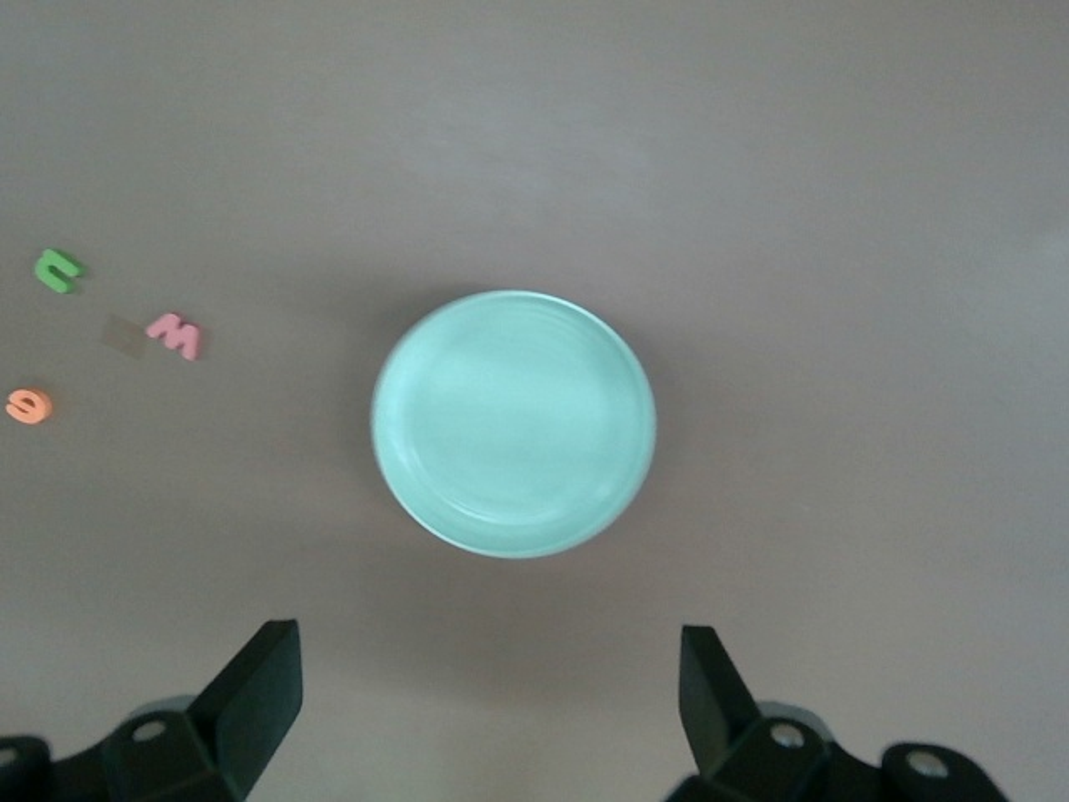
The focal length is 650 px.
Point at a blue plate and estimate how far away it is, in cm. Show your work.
Position in the image: (513, 418)
Endpoints: (373, 424), (653, 424)
Size in the image = 653 − 373 = 280 px
Real size ≈ 19.9 cm
Distance from the camera = focal length × real size / size in the image = 650 × 19.9 / 280 = 46.2 cm
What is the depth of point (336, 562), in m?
0.511
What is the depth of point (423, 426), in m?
0.476
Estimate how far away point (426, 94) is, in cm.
42.4
